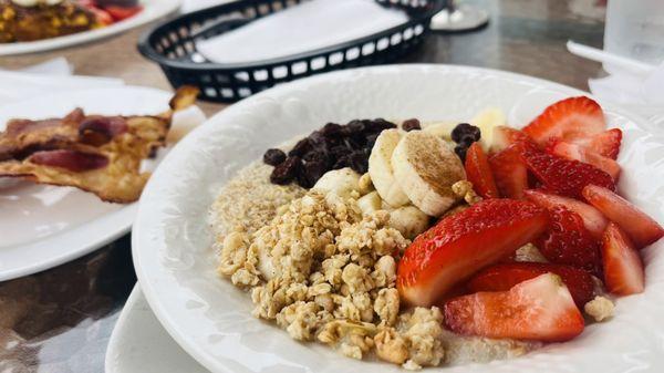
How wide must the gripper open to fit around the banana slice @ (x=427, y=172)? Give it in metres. ~0.030 metres
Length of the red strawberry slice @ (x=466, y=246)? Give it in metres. ~0.049 metres
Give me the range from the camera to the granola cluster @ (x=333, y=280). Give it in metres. ~0.256 metres
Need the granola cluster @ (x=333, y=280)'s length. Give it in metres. ~0.074 metres
